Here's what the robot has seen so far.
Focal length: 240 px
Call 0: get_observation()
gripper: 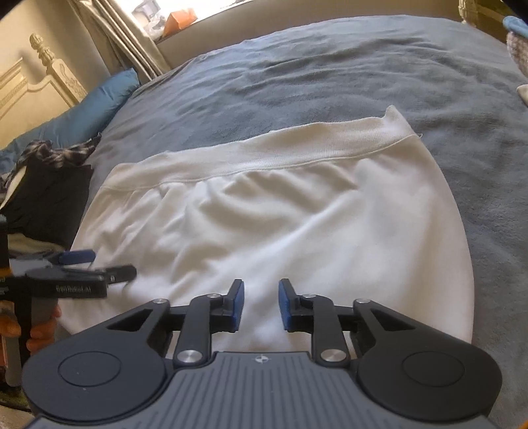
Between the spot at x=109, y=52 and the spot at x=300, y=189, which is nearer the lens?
the spot at x=300, y=189
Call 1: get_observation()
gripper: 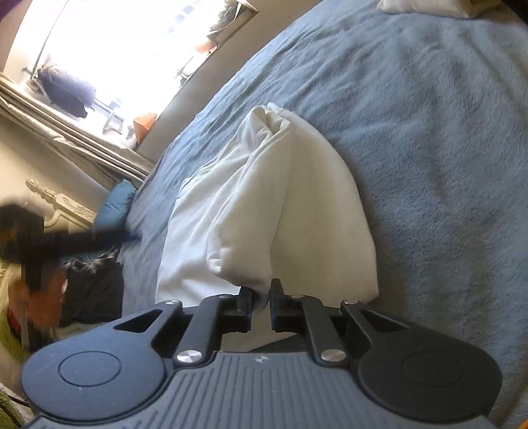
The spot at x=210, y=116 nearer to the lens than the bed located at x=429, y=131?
no
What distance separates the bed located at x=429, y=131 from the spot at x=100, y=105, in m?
2.865 m
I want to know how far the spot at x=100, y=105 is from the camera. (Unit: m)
1.971 m
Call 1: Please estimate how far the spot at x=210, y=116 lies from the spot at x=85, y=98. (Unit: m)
1.825 m
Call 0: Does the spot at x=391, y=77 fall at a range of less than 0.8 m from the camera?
yes
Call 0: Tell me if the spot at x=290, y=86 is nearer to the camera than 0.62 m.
yes
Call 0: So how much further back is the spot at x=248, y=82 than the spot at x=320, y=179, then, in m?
0.228 m
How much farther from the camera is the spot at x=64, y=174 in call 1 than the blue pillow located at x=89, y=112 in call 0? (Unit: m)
0.739 m
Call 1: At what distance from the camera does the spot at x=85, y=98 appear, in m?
1.567 m
